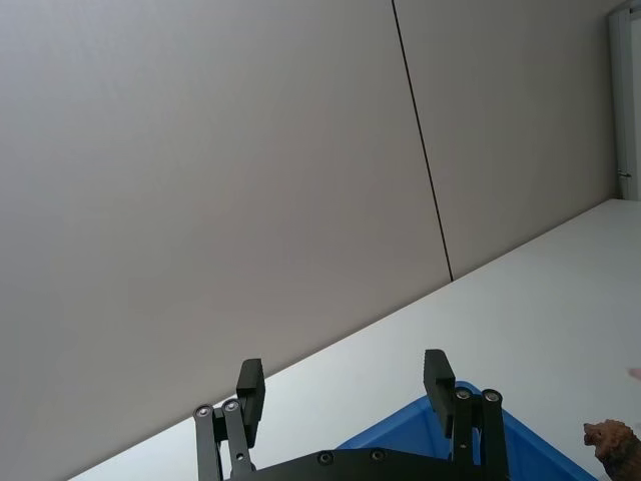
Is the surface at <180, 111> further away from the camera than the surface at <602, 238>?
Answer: No
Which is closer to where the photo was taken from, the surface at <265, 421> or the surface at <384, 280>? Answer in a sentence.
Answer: In this photo, of the surface at <265, 421> and the surface at <384, 280>, the one closer to the camera is the surface at <265, 421>.
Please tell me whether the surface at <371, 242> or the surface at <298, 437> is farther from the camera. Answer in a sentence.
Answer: As for the surface at <371, 242> and the surface at <298, 437>, the farther away is the surface at <371, 242>.
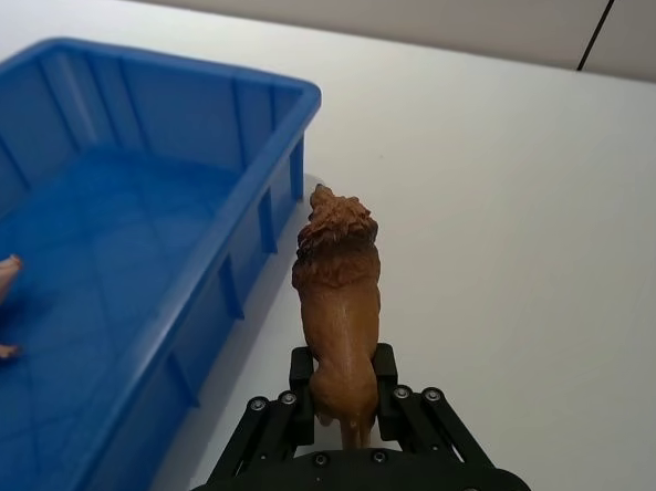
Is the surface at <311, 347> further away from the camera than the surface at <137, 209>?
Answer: No
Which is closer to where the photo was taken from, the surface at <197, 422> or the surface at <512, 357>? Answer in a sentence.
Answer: In this photo, of the surface at <197, 422> and the surface at <512, 357>, the one closer to the camera is the surface at <197, 422>.
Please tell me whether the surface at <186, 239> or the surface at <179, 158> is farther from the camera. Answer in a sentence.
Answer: As for the surface at <186, 239> and the surface at <179, 158>, the farther away is the surface at <179, 158>.
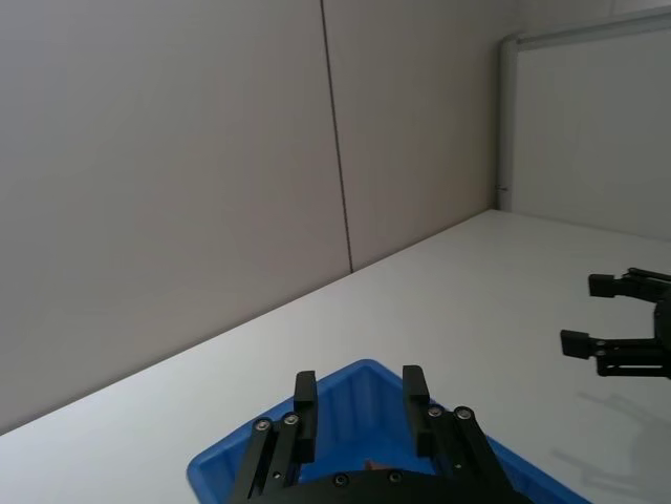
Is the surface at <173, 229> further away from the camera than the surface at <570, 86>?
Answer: No
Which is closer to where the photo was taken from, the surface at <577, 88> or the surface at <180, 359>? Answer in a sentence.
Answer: In this photo, of the surface at <577, 88> and the surface at <180, 359>, the one closer to the camera is the surface at <180, 359>.
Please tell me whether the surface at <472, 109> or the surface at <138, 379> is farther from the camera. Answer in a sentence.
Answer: As for the surface at <472, 109> and the surface at <138, 379>, the farther away is the surface at <472, 109>.
